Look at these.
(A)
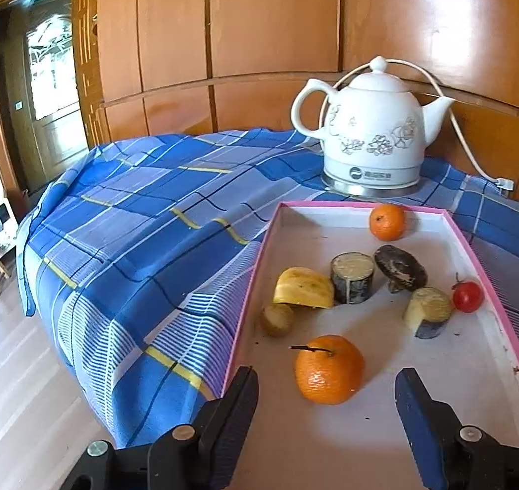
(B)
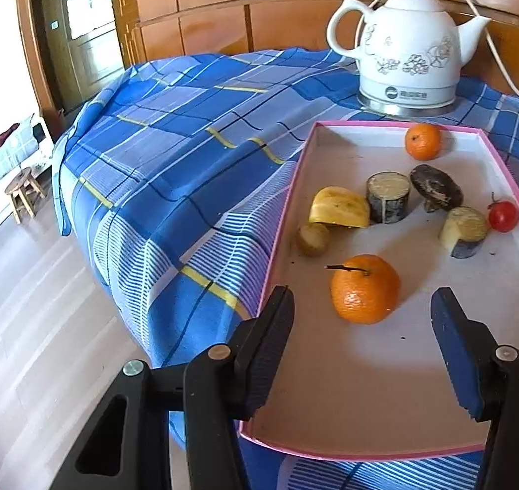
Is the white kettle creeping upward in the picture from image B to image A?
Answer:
no
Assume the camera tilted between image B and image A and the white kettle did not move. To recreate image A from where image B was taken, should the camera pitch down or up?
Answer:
up
